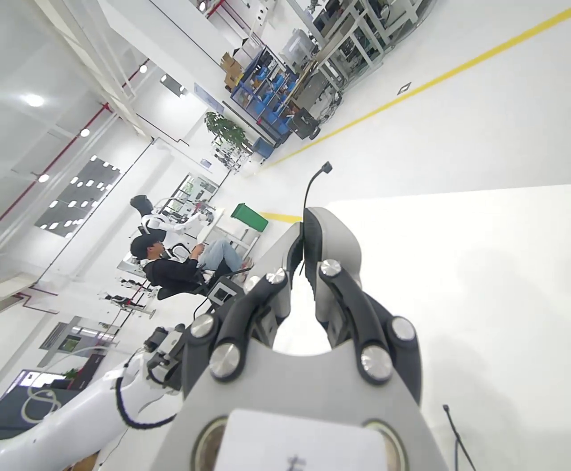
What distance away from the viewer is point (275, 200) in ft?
10.484

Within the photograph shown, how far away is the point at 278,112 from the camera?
4761mm

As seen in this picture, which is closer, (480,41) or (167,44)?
(480,41)

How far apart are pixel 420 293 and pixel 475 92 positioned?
173.0cm

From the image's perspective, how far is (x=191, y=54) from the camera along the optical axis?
4.102 m

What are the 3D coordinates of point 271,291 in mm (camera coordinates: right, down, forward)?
(-12, 29, 81)

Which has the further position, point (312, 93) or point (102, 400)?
point (312, 93)

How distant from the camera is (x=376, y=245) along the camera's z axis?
15.98 inches

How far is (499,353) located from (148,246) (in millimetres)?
2446

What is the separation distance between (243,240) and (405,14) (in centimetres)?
384.6

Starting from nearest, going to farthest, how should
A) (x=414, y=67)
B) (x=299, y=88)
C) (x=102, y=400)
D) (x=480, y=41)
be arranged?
1. (x=102, y=400)
2. (x=480, y=41)
3. (x=414, y=67)
4. (x=299, y=88)

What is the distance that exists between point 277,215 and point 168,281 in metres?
1.449

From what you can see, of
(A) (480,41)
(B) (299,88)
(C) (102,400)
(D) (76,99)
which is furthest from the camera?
(D) (76,99)

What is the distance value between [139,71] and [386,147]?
7.075 m

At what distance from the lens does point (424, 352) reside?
10.04 inches

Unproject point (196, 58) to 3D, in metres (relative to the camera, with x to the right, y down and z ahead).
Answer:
(-2.218, -3.370, 4.149)

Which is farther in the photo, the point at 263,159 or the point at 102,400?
the point at 263,159

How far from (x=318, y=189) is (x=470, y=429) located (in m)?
2.187

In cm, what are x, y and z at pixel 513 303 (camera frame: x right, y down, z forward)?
(23.5, 9.3, 22.2)

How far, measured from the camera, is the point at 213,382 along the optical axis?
55 millimetres

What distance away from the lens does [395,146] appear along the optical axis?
1.683 m

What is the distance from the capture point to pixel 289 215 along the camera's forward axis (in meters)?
2.492

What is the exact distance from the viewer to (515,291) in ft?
0.741
